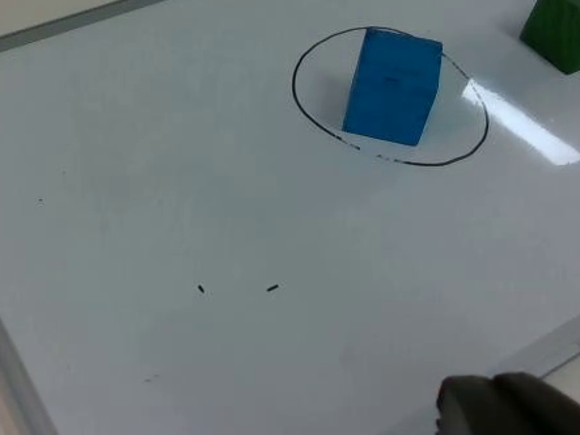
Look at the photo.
<question>On the screen, to get to the blue cube at (x=397, y=72), which vertical direction does the drawn circle at (x=385, y=151) need to take?
Options: up | down</question>
<answer>up</answer>
<question>Up or down in the image: which way must the drawn circle at (x=385, y=151) move to reach the green cube at (x=557, y=32)?
Options: down | up</question>
<answer>up</answer>
<question>Which way must the drawn circle at (x=385, y=151) move to reach the green cube at (x=557, y=32), left or right?
Options: right | left</question>
<answer>right</answer>
<question>The black hand-drawn circle at (x=487, y=121): which way does the drawn circle at (x=385, y=151) have to move to get there, right or left?
Options: right | left</question>
<answer>right</answer>
<question>In the picture, would the green cube at (x=557, y=32) be moved right or left to get to the blue cube at (x=397, y=72)?
Options: left | right</question>
<answer>left</answer>
